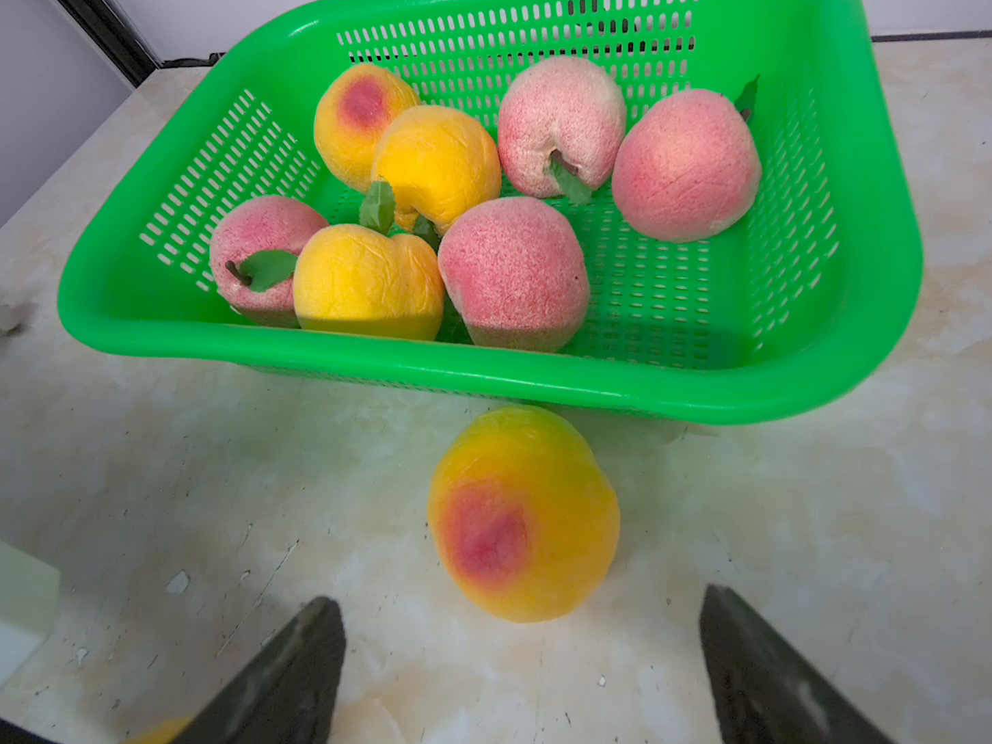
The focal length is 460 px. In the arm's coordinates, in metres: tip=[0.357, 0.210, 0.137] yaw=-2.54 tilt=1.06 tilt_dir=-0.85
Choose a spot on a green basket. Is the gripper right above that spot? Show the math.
Green basket: at (738, 327)
Spot straight below the gripper: (584, 654)
Offset right in the picture ≈ 0.091 m
Offset up in the picture ≈ 0.139 m
Picture right, in the arm's axes = (cos(yaw), sin(yaw)) = (cos(-2.54), sin(-2.54)) = (-0.824, -0.566)
Picture up, in the arm's axes = (-sin(yaw), cos(yaw)) = (0.566, -0.824)
Move = offset right * picture right + offset up * picture up = 0.091 * (-0.824, -0.566) + 0.139 * (0.566, -0.824) = (0.004, -0.166) m
Target = tip + move = (0.357, 0.210) + (0.004, -0.166) = (0.361, 0.044) m
Length of the move = sqrt(0.004^2 + (-0.166)^2) = 0.166 m
Lined up (within 0.02 m)? 0.166 >= 0.02, so no
